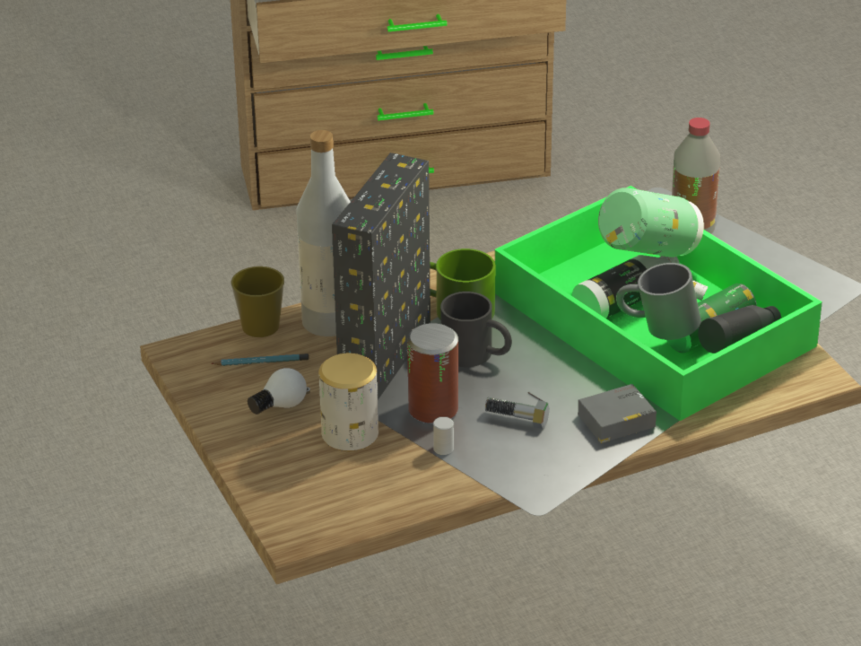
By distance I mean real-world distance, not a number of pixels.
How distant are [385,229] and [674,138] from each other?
1982 mm

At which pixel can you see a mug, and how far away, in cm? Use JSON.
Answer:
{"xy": [665, 301], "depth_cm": 308.3}

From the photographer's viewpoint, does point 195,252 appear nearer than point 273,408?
No

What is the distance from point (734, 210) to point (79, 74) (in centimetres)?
148.8

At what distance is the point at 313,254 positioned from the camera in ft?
10.33

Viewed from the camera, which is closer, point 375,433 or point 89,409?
point 375,433

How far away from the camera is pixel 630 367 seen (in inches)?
122.36

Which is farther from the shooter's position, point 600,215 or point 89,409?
point 89,409

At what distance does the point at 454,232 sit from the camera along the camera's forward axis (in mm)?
4587

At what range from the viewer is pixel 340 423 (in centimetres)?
299.1

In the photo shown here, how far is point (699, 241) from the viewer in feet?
10.71

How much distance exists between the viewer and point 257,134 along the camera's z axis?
178.96 inches

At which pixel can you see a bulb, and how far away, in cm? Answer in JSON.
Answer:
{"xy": [279, 391], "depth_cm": 306.2}

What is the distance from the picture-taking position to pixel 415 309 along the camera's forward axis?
10.395ft

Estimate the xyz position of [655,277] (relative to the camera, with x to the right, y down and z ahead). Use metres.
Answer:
(0.303, -0.061, 3.142)

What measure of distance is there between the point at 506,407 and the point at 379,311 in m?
0.21

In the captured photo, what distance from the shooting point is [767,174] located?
475.1cm

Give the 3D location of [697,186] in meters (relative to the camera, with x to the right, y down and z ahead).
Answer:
(0.385, -0.197, 3.360)

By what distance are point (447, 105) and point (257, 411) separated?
1.66m
